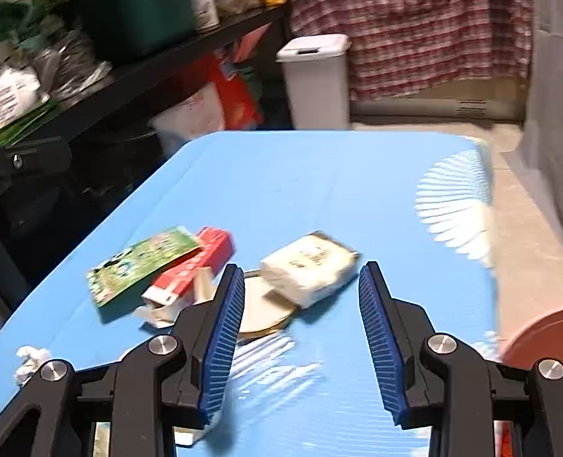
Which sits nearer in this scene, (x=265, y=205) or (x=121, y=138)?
(x=265, y=205)

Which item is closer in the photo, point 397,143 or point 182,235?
point 182,235

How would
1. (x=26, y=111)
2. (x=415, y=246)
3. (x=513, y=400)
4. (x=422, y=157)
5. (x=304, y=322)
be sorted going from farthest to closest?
(x=422, y=157) → (x=26, y=111) → (x=415, y=246) → (x=304, y=322) → (x=513, y=400)

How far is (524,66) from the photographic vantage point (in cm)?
91.4

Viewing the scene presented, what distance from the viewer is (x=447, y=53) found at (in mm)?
1031

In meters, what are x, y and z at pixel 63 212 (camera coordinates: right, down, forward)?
(-0.383, -0.018, 0.581)

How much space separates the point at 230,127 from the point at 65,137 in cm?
57.4

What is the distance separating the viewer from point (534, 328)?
0.283 meters

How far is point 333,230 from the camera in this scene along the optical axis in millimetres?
392

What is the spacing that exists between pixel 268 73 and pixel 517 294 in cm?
105.1

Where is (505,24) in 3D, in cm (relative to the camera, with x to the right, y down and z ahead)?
(70.6, -62.2, 89.2)

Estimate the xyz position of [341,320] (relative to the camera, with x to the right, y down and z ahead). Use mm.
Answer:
(48, 77, 301)

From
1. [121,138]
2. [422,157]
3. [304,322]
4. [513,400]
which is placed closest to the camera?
[513,400]

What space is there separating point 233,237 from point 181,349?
329mm

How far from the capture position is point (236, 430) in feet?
0.776

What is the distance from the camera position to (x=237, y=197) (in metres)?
0.470

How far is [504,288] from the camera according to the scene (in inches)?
25.40

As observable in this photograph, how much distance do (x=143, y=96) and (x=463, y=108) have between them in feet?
3.560

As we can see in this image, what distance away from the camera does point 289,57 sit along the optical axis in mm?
984

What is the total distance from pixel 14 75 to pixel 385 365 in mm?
512

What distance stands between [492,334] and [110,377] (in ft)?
0.889

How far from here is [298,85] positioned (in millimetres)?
1055

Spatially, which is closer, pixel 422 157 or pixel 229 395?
pixel 229 395
